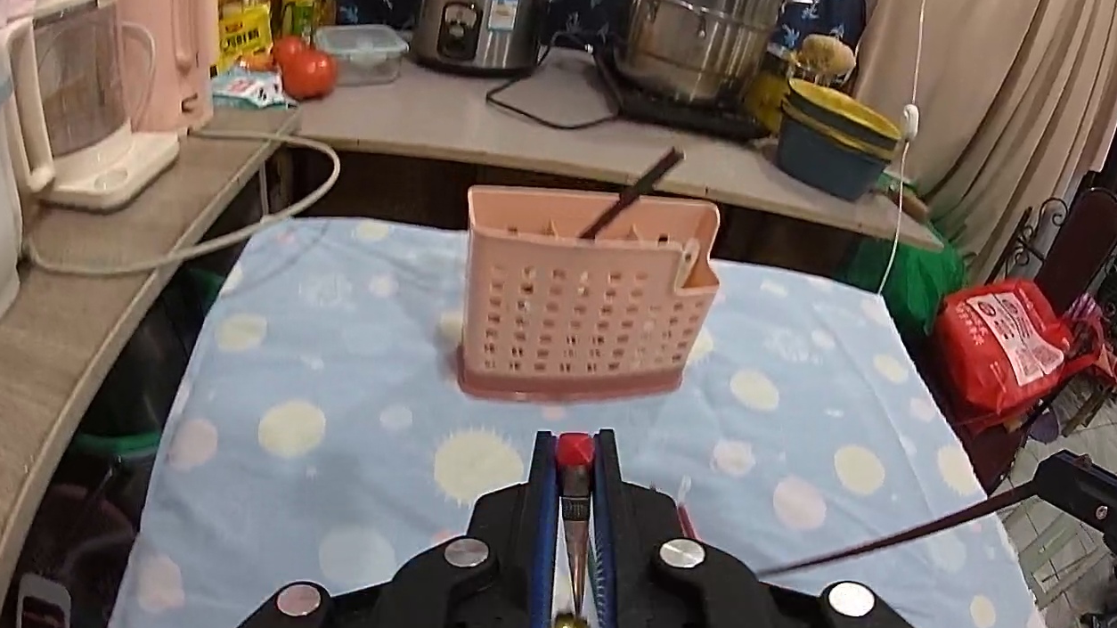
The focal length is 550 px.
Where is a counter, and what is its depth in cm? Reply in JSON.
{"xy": [485, 136], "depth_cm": 71.9}
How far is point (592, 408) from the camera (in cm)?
42.4
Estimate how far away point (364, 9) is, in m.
1.088
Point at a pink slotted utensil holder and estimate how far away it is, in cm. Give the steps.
Pixel: (587, 305)
Edge pixels: (464, 291), (712, 304)
Size in pixels = sqrt((712 - 464)**2 + (304 - 291)**2) = 248 px
True size ~ 18.2 cm
Distance = focal length * true size / size in pixels = 550 * 18.2 / 248 = 40.4 cm
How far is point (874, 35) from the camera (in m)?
0.992
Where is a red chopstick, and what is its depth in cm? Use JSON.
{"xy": [574, 450], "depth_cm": 11.7}
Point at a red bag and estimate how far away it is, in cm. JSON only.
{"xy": [1010, 341], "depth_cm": 89.3}
